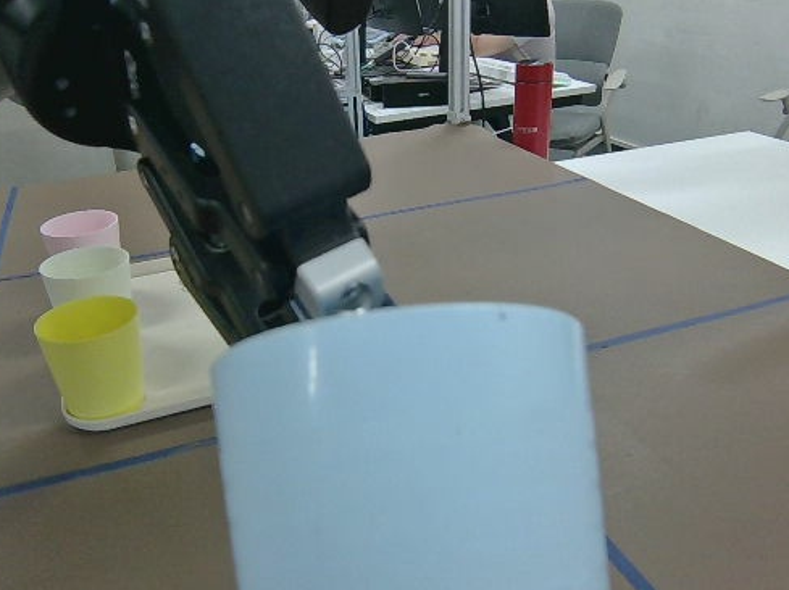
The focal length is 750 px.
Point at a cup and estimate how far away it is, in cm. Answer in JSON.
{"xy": [412, 477], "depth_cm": 11.8}
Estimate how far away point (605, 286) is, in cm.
76.5
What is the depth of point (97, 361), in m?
0.56
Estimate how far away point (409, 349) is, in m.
0.12
